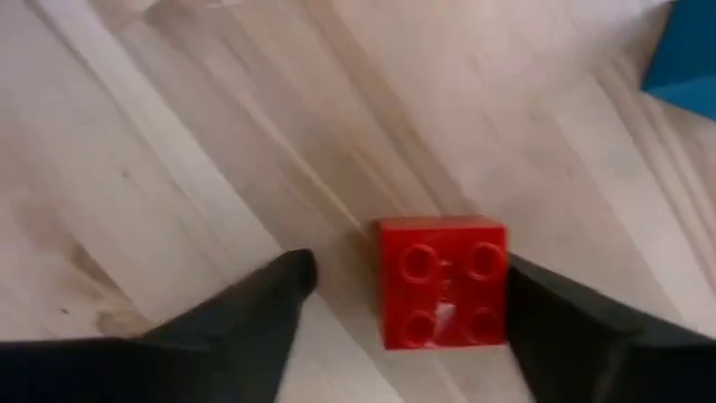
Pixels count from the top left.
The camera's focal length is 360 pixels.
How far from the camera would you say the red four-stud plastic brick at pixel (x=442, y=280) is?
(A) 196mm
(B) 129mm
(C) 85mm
C
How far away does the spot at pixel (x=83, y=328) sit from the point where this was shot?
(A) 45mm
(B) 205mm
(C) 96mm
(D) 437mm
C
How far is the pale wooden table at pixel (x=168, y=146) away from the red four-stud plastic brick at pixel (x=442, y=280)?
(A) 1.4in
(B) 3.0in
B
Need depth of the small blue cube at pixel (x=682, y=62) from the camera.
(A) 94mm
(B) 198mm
A
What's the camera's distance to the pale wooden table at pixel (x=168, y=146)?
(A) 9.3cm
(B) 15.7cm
A
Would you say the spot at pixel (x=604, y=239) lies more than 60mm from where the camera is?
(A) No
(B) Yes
B
